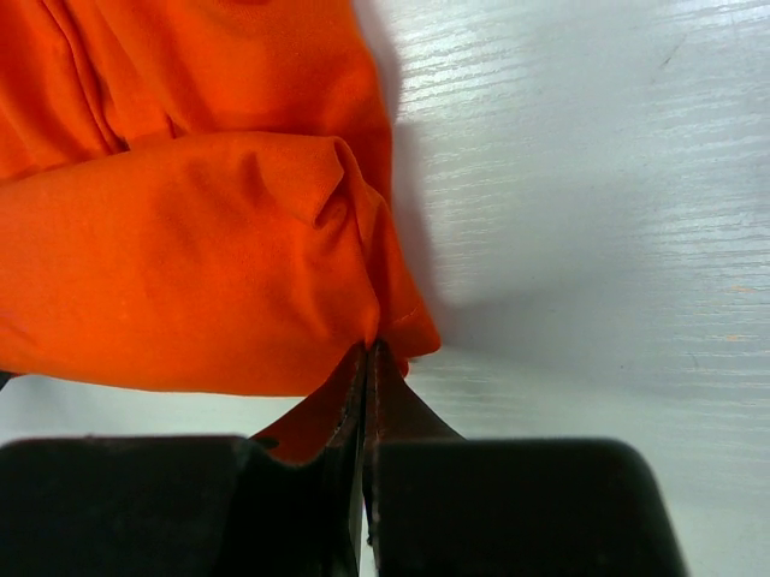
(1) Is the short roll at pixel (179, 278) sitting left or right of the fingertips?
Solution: Left.
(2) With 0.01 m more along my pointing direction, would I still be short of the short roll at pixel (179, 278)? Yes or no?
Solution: Yes.
